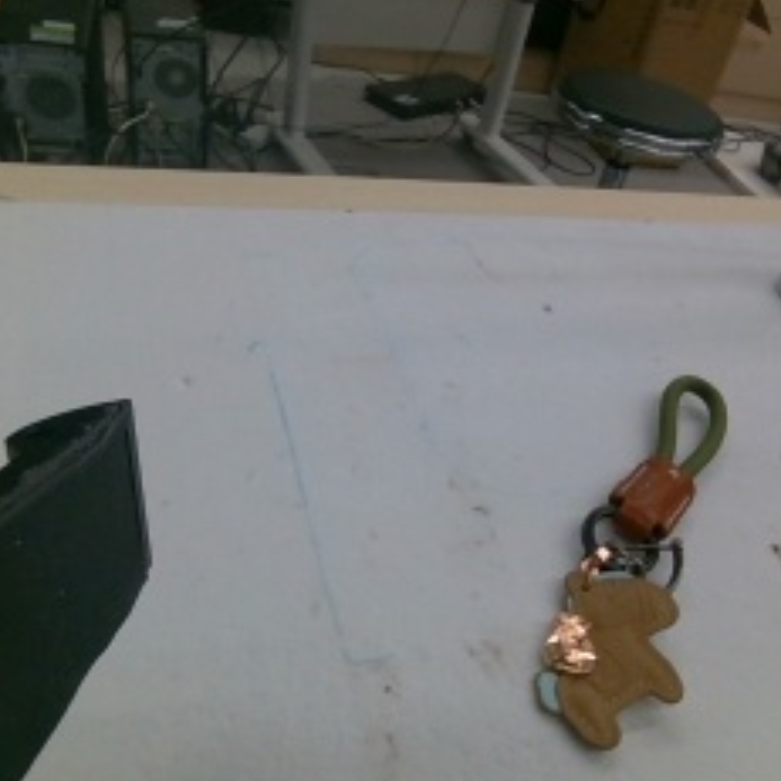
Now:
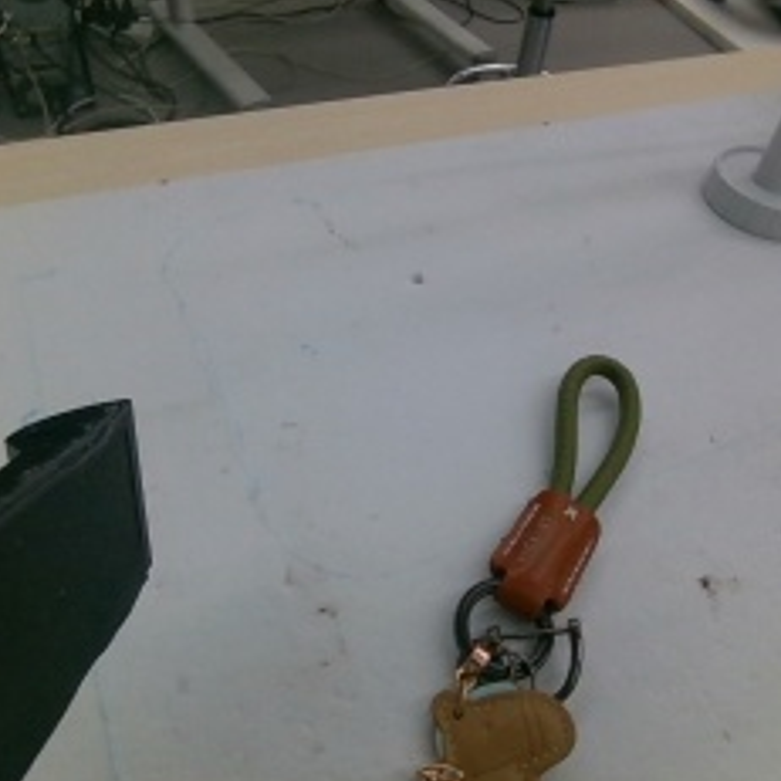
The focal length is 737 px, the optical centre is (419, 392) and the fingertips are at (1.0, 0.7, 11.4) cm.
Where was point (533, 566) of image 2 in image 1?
[644, 503]
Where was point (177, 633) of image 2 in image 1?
[367, 503]
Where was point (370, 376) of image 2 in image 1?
[512, 365]
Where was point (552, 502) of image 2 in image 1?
[658, 465]
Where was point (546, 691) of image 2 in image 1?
[655, 583]
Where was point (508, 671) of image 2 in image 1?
[624, 567]
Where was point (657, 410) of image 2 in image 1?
[738, 428]
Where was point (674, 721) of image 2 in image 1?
[751, 634]
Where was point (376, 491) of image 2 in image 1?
[518, 440]
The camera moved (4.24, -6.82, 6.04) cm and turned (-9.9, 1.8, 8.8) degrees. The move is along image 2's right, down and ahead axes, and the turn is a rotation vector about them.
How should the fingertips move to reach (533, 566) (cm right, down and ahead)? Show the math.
Match in image 1: (644, 503)
Lens distortion: small
Without the rotation = (644, 503) rotated by (9.9, -1.8, -8.8) degrees = (622, 342)
Disparity in y = 342 - 566 = -224 px
Pixels from centre = 342 - 392 = -50 px
Depth = (focal length · move down - pixels from centre · move ahead) / disparity = (737 · (-6.82) - (-50) · 6.04) / (-224) = (-5026.34 - (-302)) / (-224) = -4724.34 / (-224) = 21.1 cm
Right of the camera = (x - centre x) · depth / focal length = (533 - 419) · 21.1 / 737 = 3.3 cm
Down from the camera = (y - centre y) · depth / focal length = (566 - 392) · 21.1 / 737 = 5.0 cm
Offset = (right, down, depth) - fingertips = (3.3, 5.0, 21.1) - (1.0, 0.7, 11.4) = (2.3, 4.3, 9.7) cm
If I closed now, would that point be between the fingertips? no
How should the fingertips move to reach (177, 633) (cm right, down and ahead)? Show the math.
Match in image 1: (367, 503)
Lens distortion: small
Without the rotation = (367, 503) rotated by (9.9, -1.8, -8.8) degrees = (352, 384)
Disparity in y = 384 - 633 = -249 px
Pixels from centre = 384 - 392 = -8 px
Depth = (focal length · move down - pixels from centre · move ahead) / disparity = (737 · (-6.82) - (-8) · 6.04) / (-249) = (-5026.34 - (-48.32)) / (-249) = -4978.02 / (-249) = 20.0 cm
Right of the camera = (x - centre x) · depth / focal length = (177 - 419) · 20.0 / 737 = -6.6 cm
Down from the camera = (y - centre y) · depth / focal length = (633 - 392) · 20.0 / 737 = 6.5 cm
Offset = (right, down, depth) - fingertips = (-6.6, 6.5, 20.0) - (1.0, 0.7, 11.4) = (-7.6, 5.8, 8.6) cm
If I closed now, would that point be between the fingertips? no
